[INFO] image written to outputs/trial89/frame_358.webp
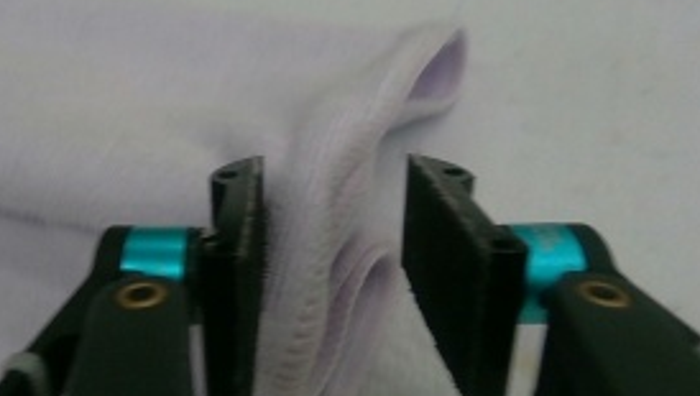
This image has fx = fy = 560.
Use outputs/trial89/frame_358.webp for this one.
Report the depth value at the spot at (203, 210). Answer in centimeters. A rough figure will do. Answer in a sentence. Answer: The camera sees the spot at (203, 210) at a depth of 14 cm.
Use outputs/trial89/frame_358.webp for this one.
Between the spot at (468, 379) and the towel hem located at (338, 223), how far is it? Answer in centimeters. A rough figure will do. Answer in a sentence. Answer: distance from the towel hem located at (338, 223) to the spot at (468, 379) is roughly 5 cm
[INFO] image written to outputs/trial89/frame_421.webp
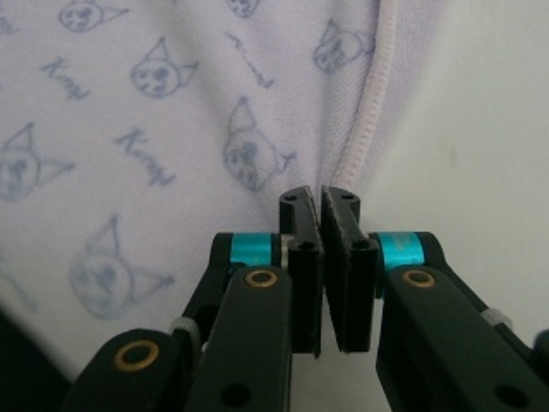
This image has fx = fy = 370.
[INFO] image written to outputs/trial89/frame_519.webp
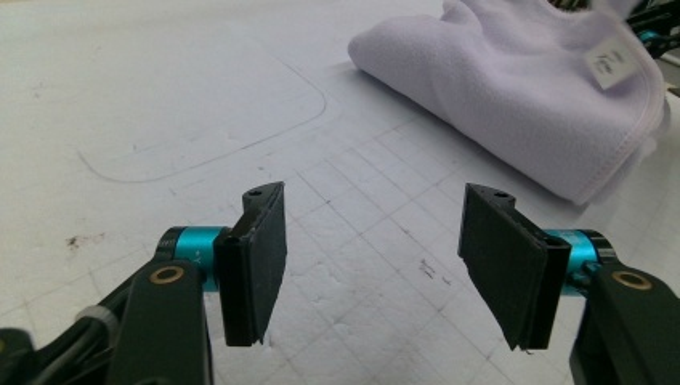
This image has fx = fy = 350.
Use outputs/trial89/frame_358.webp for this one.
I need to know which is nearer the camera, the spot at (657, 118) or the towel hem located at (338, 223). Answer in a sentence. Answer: Of the spot at (657, 118) and the towel hem located at (338, 223), the one in front from the camera's view is the towel hem located at (338, 223).
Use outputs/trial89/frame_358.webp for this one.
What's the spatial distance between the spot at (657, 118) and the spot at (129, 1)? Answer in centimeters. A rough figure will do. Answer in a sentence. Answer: Between the spot at (657, 118) and the spot at (129, 1), the distance is 19 cm.
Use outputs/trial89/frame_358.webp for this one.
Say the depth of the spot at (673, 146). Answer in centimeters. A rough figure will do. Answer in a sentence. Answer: The z-distance from the camera to the spot at (673, 146) is 17 cm.
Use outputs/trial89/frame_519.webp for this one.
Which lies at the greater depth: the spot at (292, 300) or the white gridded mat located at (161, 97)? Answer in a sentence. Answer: Of the spot at (292, 300) and the white gridded mat located at (161, 97), the more remote from the camera is the white gridded mat located at (161, 97).
